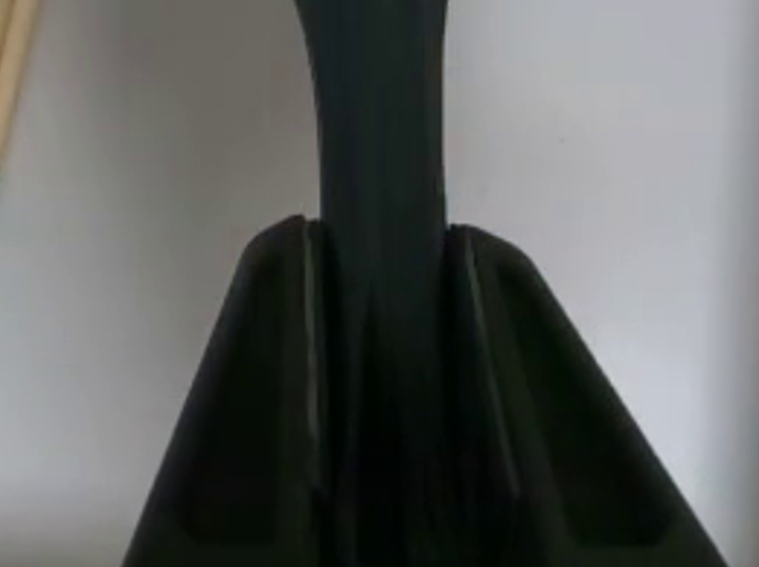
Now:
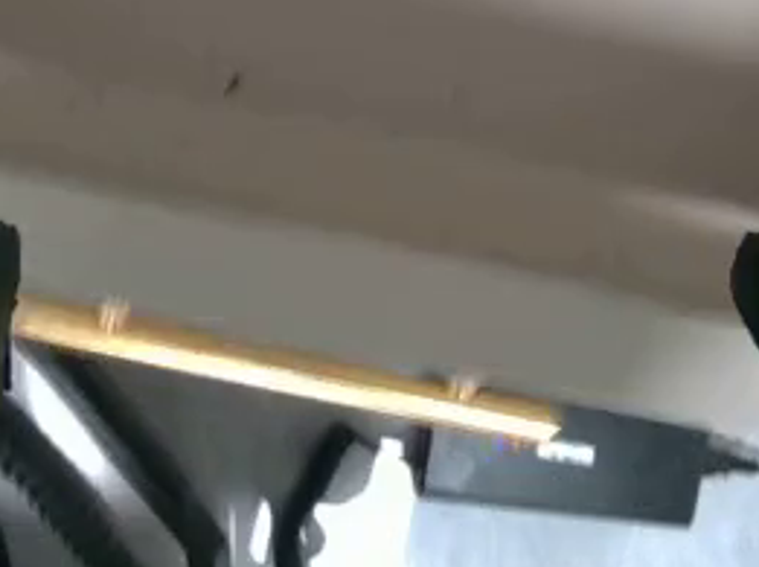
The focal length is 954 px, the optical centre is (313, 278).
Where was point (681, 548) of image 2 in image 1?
out of view
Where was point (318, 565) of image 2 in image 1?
out of view
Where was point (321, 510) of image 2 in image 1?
out of view
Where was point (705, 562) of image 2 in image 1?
out of view
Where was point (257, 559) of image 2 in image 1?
out of view
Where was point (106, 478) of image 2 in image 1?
out of view
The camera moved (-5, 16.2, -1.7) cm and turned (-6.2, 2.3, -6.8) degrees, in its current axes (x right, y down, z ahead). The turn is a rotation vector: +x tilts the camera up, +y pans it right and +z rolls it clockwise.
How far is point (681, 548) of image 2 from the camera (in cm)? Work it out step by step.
In image 1: out of view, so can't triangulate
Estimated depth ≈ 75.3 cm
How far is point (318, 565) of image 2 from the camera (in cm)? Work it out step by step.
In image 1: out of view, so can't triangulate
Estimated depth ≈ 73.9 cm
